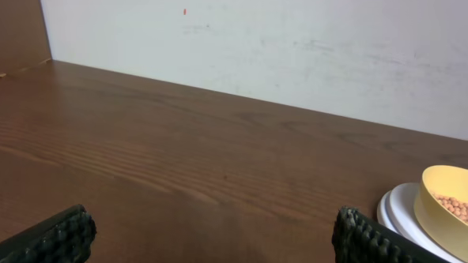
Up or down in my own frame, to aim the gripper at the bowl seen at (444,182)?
down

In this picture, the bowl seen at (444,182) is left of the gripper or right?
right

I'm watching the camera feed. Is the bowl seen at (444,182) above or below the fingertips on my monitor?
above

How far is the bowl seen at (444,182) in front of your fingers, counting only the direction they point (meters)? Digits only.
0.179

